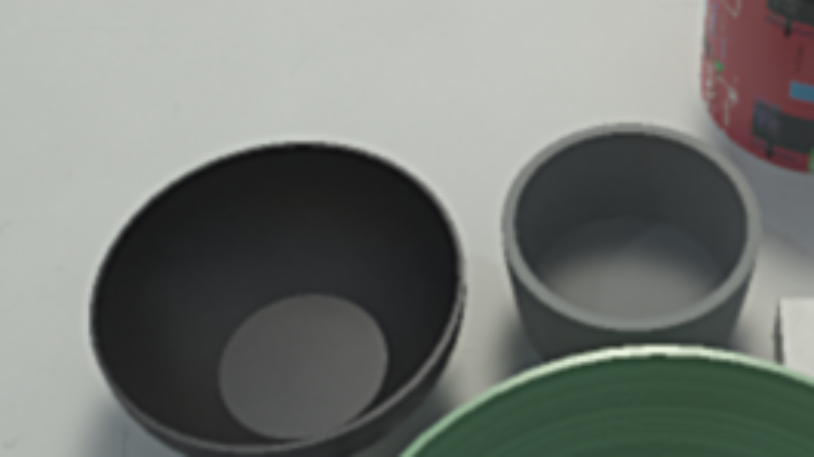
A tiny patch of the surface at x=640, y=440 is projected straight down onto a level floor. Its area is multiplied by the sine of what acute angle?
17°.
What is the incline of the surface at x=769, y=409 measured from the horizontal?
82°.
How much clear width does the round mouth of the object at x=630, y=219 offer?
6.2cm.
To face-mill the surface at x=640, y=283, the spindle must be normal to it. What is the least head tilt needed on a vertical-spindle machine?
0°.
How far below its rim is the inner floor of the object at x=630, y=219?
3.5cm.
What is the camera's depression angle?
52°.
